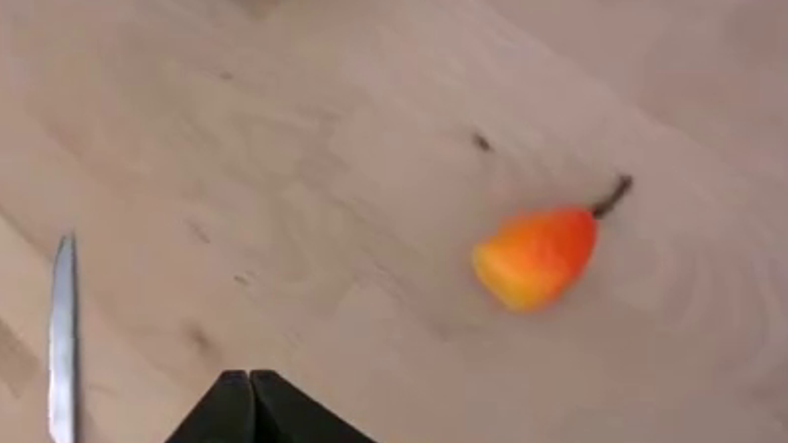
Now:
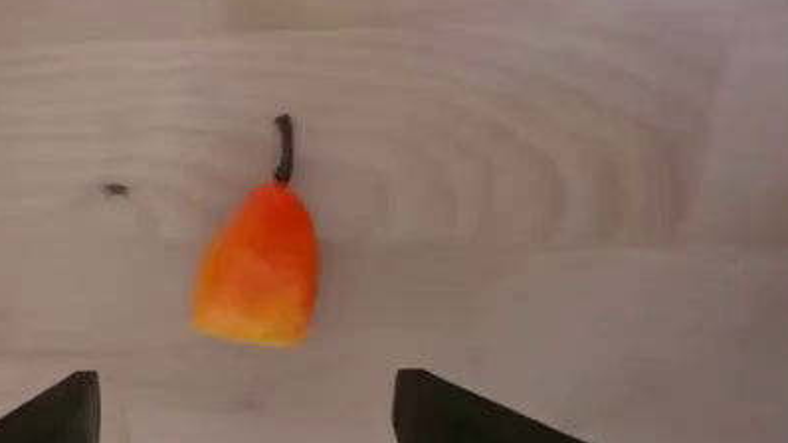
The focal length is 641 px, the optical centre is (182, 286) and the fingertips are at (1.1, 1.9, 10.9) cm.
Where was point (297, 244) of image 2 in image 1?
[579, 252]
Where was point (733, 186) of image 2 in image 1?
out of view
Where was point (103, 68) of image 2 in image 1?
[546, 69]
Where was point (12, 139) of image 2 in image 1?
[443, 67]
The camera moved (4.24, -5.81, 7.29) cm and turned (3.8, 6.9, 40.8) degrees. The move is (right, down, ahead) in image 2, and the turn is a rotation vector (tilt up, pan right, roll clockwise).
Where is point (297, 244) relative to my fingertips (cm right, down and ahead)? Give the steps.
In image 1: (579, 252)
Lens distortion: small
With the camera's turn undone = (579, 252) rotated by (-3.8, -6.9, -40.8) degrees = (386, 83)
Disparity in y = 83 − 244 = -161 px
Pixels from centre = 83 − 286 = -203 px
Depth = (focal length × move down − pixels from centre × move ahead) ÷ disparity = (641 × (-5.81) − (-203) × 7.29) ÷ (-161) = (-3724.21 − (-1479.87)) ÷ (-161) = -2244.34 ÷ (-161) = 13.9 cm
Right of the camera = (x − centre x) × depth ÷ focal length = (297 − 182) × 13.9 ÷ 641 = 2.5 cm
Down from the camera = (y − centre y) × depth ÷ focal length = (244 − 286) × 13.9 ÷ 641 = -0.9 cm
From the fingertips = (right, down, depth) − fingertips = (2.5, -0.9, 13.9) − (1.1, 1.9, 10.9) = (1.4, -2.8, 3.0) cm
Would the fingertips close on that exact spot? no
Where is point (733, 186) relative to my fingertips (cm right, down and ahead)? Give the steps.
In image 1: out of view, so can't triangulate
Estimated depth ≈ 13.0 cm
Right of the camera = (x − centre x) × depth ÷ focal length = (733 − 182) × 13.0 ÷ 641 = 11.2 cm
Down from the camera = (y − centre y) × depth ÷ focal length = (186 − 286) × 13.0 ÷ 641 = -2.0 cm
From the fingertips = (right, down, depth) − fingertips = (11.2, -2.0, 13.0) − (1.1, 1.9, 10.9) = (10.1, -3.9, 2.1) cm
Would the fingertips close on that exact spot? no
